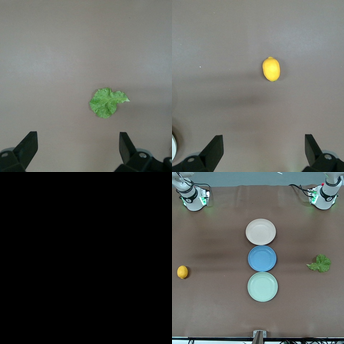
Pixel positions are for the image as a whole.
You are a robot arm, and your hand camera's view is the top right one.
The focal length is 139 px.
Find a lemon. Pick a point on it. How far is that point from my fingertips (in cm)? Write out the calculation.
Where the fingertips would meet: pixel (264, 137), depth ~ 16.4 cm
Lemon: pixel (271, 68), depth ~ 49.2 cm
Ahead = object depth - fingertip depth = 49.2 - 16.4 = 32.8 cm
Right of the fingertips ~ 0.4 cm
Down from the fingertips ~ -12.2 cm
Straight-line distance = sqrt(ahead**2 + right**2 + down**2) = sqrt(32.8**2 + 0.4**2 + (-12.2)**2) = 35.0 cm
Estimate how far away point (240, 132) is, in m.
0.61
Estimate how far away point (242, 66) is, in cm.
54.5
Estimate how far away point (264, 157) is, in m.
0.63
